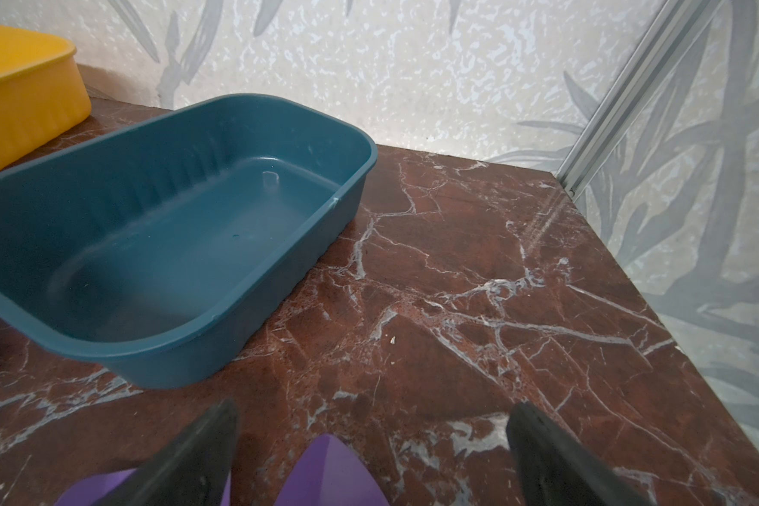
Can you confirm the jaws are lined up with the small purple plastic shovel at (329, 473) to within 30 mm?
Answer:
No.
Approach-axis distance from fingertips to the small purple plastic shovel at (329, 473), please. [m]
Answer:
0.020 m.
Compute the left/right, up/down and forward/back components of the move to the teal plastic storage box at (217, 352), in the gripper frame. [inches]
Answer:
3.2 in to the left / 1.0 in down / 2.0 in forward.
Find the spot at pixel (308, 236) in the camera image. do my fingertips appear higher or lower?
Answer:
Lower.
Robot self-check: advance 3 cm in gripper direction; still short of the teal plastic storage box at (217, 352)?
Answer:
Yes.
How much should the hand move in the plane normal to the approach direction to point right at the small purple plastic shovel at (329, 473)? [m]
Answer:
0.022 m to the left / 0.070 m down.
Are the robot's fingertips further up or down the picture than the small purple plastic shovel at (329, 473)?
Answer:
Up.
